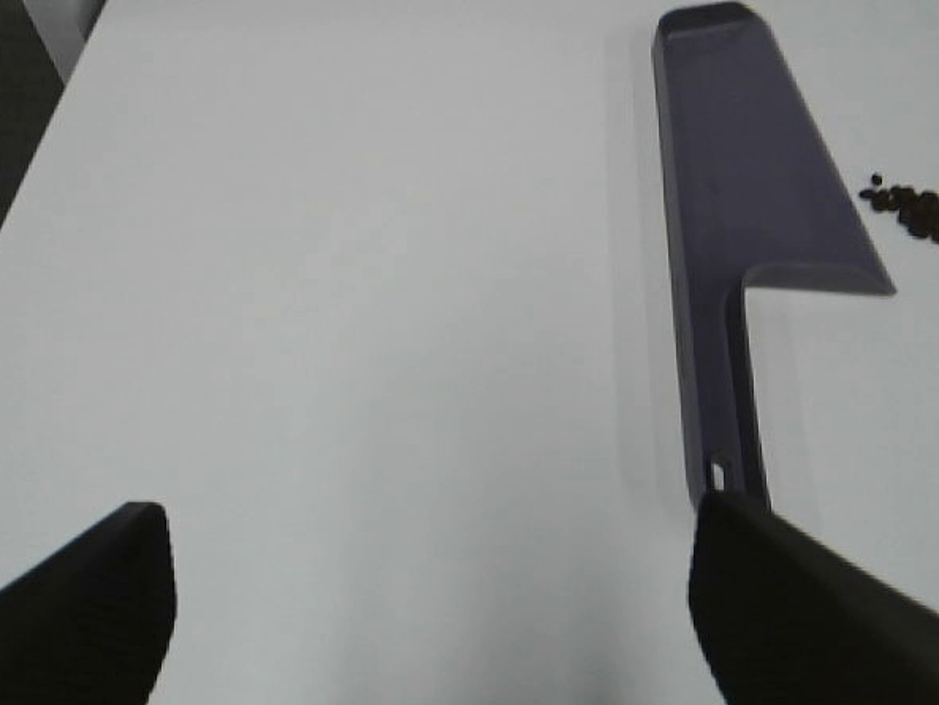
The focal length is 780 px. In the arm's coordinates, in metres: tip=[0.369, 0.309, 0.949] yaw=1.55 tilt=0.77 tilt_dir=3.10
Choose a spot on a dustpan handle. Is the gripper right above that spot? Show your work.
Dustpan handle: pixel (724, 428)
Where the gripper would land: (409, 631)
Gap right in the image ≈ 0.136 m
Gap up in the image ≈ 0.083 m
Image right, in the arm's axes = (cos(yaw), sin(yaw)) = (cos(1.55), sin(1.55)) = (0.021, 1.000)
Image up, in the arm's axes = (-sin(yaw), cos(yaw)) = (-1.000, 0.021)
Move = gap right × image right + gap up × image up = 0.136 × (0.021, 1.000) + 0.083 × (-1.000, 0.021) = (-0.080, 0.138) m
New position = tip + move = (0.369, 0.309) + (-0.080, 0.138) = (0.289, 0.447) m
Distance to move = √((-0.080)² + 0.138²) = 0.160 m
Lined up (within 0.02 m)? 0.160 ≥ 0.02, so no
